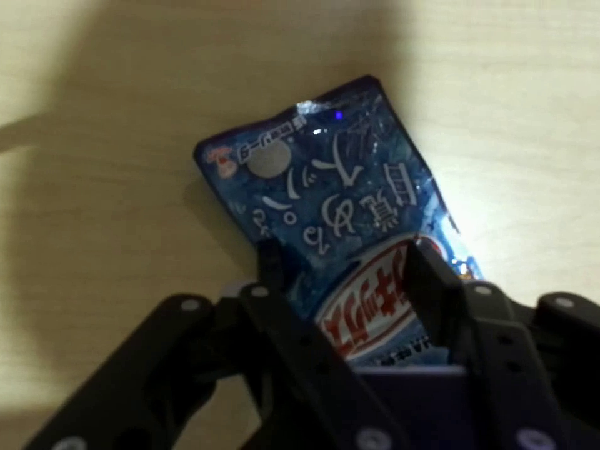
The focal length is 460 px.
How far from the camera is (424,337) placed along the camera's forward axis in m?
0.160

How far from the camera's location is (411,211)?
165mm

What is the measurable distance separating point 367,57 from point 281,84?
41 millimetres

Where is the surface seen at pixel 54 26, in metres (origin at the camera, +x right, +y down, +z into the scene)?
(-0.106, -0.086, 0.192)

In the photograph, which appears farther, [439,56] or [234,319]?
[439,56]

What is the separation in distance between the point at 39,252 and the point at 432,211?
5.75 inches

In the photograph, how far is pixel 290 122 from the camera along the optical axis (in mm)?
169

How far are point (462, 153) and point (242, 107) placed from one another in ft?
0.312

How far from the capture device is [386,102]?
0.174 m

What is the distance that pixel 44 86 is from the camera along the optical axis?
184 millimetres

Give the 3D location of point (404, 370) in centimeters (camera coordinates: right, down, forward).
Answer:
(2.2, 3.1, 10.1)

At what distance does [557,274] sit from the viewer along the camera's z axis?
0.627ft

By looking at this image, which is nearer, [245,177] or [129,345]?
[129,345]

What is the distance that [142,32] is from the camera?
0.643ft

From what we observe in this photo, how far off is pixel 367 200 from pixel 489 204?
0.203 feet

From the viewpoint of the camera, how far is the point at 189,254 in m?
0.174

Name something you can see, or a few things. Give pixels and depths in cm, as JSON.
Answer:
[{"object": "blue sachet", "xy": [330, 204], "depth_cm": 16.4}]

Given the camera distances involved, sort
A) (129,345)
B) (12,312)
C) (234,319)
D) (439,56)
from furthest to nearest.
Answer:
(439,56), (12,312), (234,319), (129,345)
